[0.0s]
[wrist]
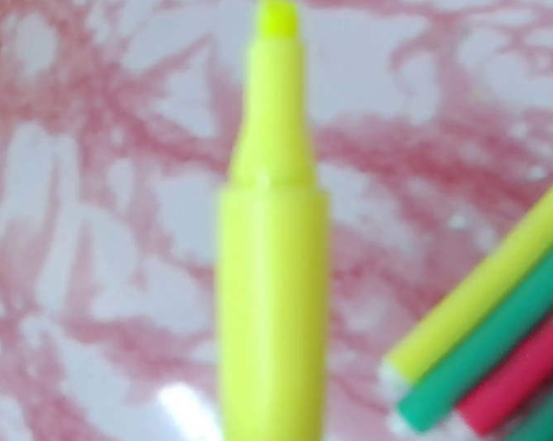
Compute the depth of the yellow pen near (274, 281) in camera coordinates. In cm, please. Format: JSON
{"answer_cm": 6.7}

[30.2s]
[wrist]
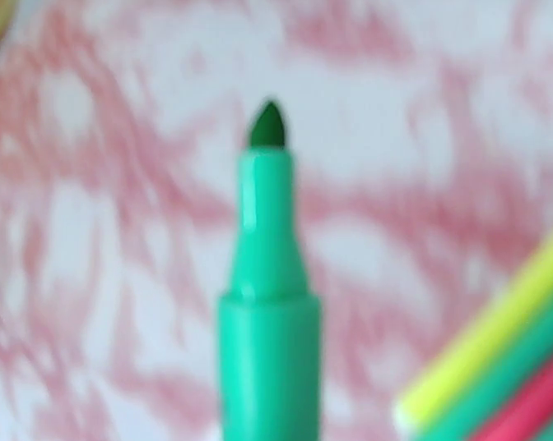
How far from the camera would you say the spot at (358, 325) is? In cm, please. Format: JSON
{"answer_cm": 22.3}

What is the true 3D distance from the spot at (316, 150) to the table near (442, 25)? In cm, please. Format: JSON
{"answer_cm": 9.0}

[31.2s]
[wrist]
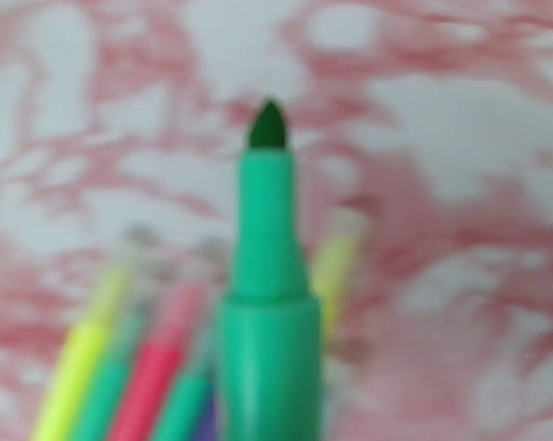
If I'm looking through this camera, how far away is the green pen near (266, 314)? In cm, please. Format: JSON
{"answer_cm": 6.9}

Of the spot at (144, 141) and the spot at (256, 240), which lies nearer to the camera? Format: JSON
{"answer": "spot at (256, 240)"}

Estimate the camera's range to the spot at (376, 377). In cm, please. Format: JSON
{"answer_cm": 19.7}

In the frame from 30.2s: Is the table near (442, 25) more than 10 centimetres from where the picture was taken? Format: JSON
{"answer": true}

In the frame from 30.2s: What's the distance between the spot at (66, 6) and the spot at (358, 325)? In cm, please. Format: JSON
{"answer_cm": 43.8}

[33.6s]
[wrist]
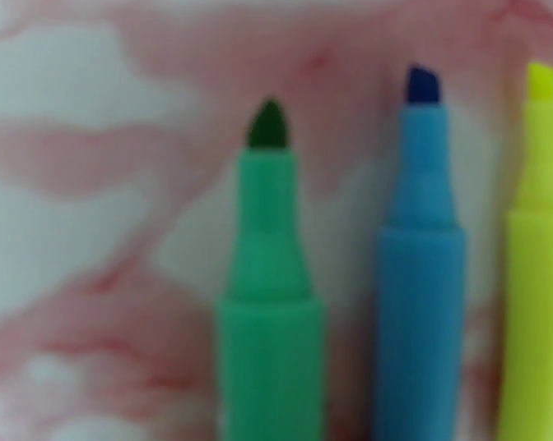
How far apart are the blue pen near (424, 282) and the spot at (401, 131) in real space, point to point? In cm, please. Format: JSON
{"answer_cm": 2.7}

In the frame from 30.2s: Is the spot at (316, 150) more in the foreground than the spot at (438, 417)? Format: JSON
{"answer": false}

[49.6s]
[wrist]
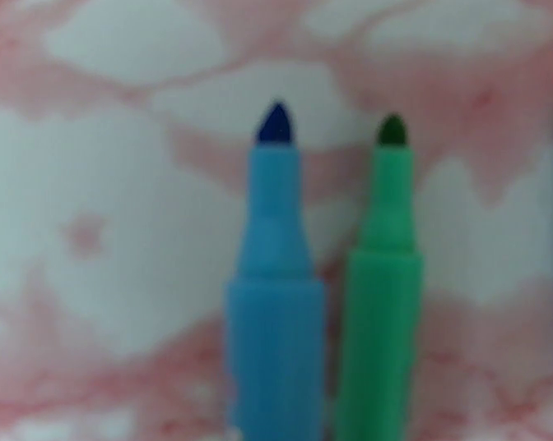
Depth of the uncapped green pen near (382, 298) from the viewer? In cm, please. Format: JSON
{"answer_cm": 9.9}

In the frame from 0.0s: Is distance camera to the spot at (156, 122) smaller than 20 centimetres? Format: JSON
{"answer": false}

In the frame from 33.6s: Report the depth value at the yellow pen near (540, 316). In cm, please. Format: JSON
{"answer_cm": 8.8}

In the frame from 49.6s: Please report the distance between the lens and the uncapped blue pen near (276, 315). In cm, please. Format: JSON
{"answer_cm": 7.1}

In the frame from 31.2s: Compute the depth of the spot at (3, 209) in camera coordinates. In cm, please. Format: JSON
{"answer_cm": 23.6}

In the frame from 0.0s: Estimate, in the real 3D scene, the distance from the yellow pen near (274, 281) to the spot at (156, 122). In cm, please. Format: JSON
{"answer_cm": 23.2}

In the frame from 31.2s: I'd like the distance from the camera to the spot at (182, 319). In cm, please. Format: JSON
{"answer_cm": 20.3}

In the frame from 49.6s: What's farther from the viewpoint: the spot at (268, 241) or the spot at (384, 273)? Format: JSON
{"answer": "spot at (384, 273)"}

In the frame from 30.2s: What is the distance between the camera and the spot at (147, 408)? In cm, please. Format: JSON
{"answer_cm": 26.4}

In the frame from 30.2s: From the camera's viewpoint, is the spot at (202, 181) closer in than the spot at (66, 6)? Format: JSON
{"answer": true}

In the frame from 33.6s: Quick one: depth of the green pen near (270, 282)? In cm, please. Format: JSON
{"answer_cm": 7.1}

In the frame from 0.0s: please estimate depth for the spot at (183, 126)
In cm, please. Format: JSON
{"answer_cm": 27.2}

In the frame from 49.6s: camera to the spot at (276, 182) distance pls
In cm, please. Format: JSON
{"answer_cm": 7.5}

